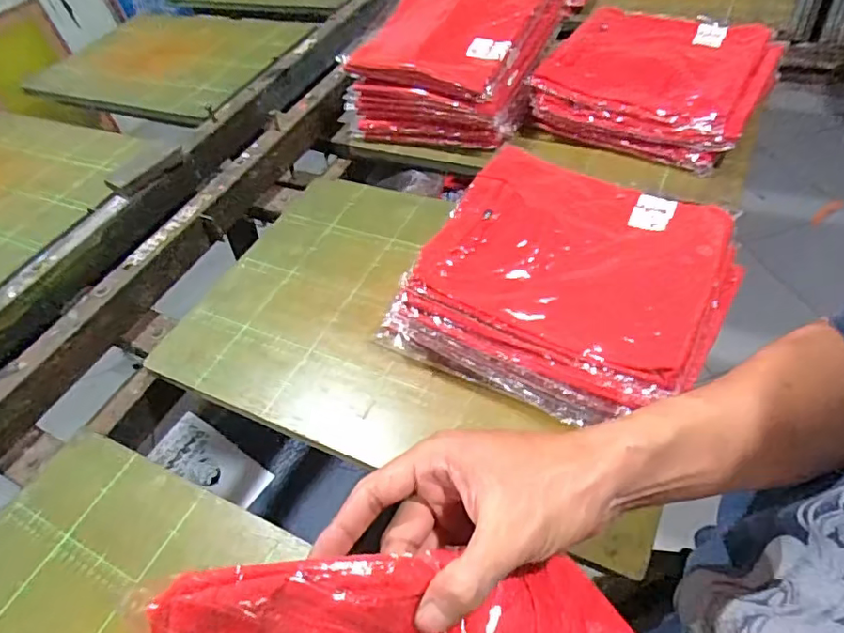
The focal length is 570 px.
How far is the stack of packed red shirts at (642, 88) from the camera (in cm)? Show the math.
Opposite edges: (542, 60), (754, 112)
Real span ~ 32.8 cm
Span in the image = sqrt((754 - 542)**2 + (112 - 60)**2) = 218 px
Distance from the camera = focal length * real span / span in the image = 570 * 32.8 / 218 = 85.8 cm
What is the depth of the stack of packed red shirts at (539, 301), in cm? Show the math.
Opposite edges: (422, 246), (703, 366)
Real span ~ 33.4 cm
Span in the image = sqrt((703 - 422)**2 + (366 - 246)**2) = 306 px
Distance from the camera = focal length * real span / span in the image = 570 * 33.4 / 306 = 62.2 cm
